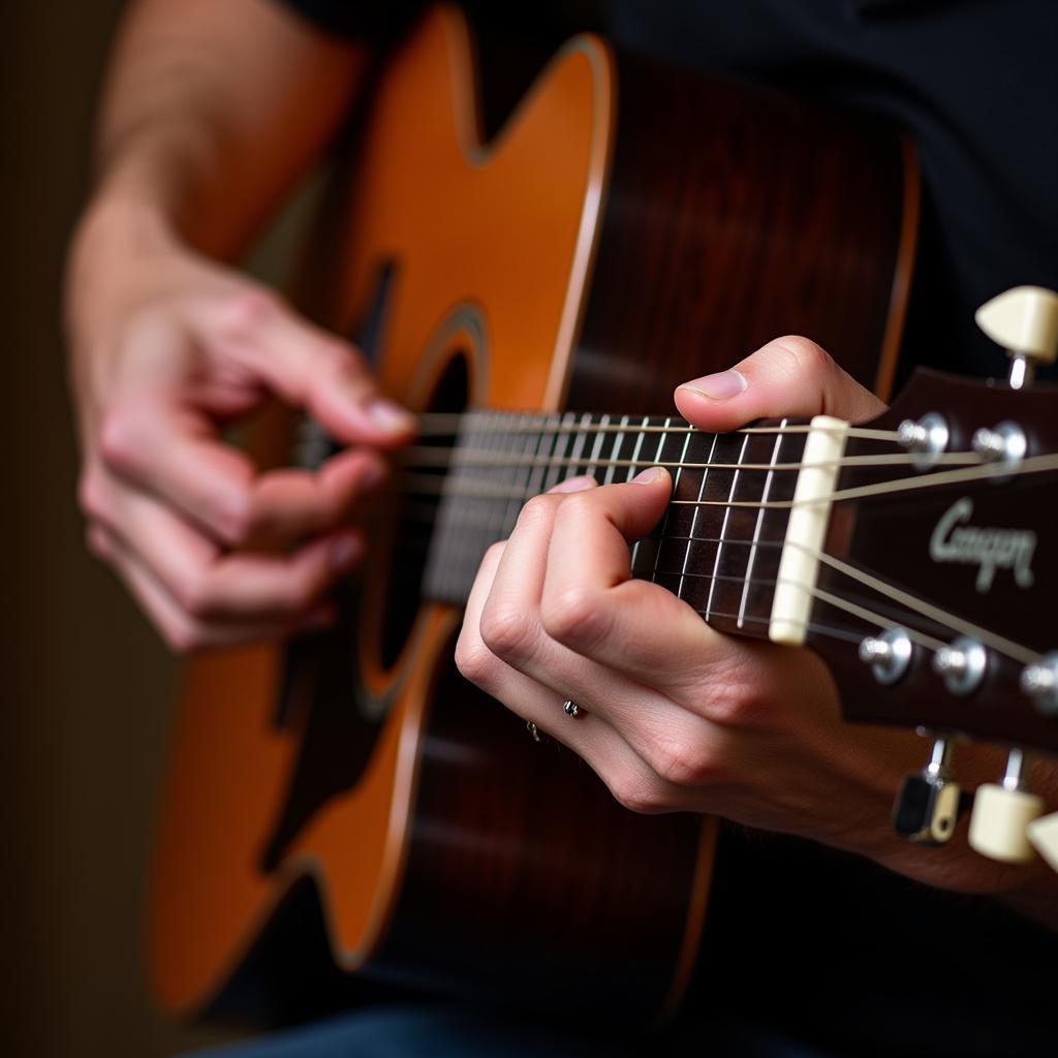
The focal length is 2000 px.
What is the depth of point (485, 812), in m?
0.614
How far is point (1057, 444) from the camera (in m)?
0.376
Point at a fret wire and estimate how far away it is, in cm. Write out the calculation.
Position in the image: (757, 533)
Edge pixels: (739, 626), (783, 419)
Apparent span = sqrt((783 - 739)^2 + (626 - 419)^2) = 212 px
True span ≈ 4.4 cm
Depth = focal length * true span / apparent span = 2000 * 4.4 / 212 = 41.5 cm
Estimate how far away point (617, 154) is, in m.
0.588
